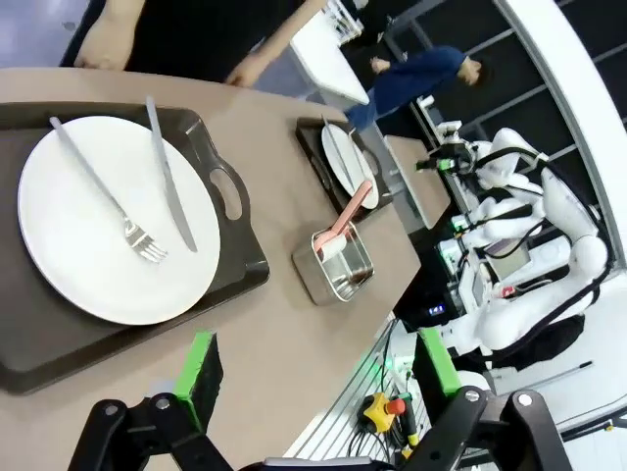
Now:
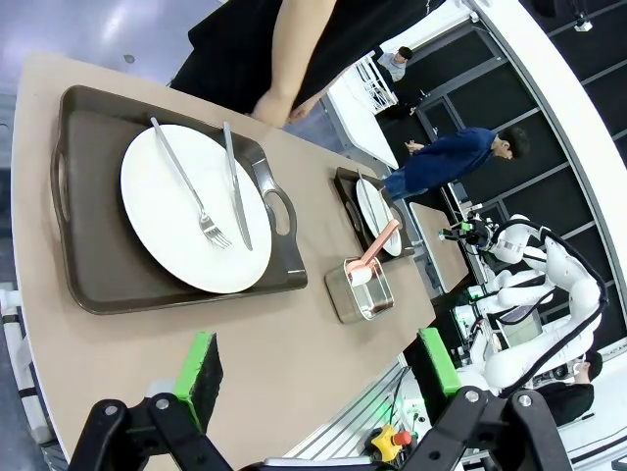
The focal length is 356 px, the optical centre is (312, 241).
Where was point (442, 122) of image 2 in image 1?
[411, 46]
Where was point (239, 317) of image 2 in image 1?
[191, 338]
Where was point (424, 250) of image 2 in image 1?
[402, 185]
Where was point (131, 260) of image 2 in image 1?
[50, 309]
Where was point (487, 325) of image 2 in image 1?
[474, 256]
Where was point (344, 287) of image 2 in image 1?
[314, 267]
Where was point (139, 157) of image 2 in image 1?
[40, 173]
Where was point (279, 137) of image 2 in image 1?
[224, 94]
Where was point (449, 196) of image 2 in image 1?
[424, 122]
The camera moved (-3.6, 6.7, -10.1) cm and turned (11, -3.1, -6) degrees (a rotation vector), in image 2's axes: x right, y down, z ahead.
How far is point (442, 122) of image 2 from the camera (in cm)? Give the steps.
In image 1: (411, 46)
Lens distortion: too large to triangulate
Estimated depth: about 429.0 cm
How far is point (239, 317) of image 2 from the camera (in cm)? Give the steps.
In image 1: (191, 338)
Lens distortion: too large to triangulate
Estimated depth: about 46.6 cm
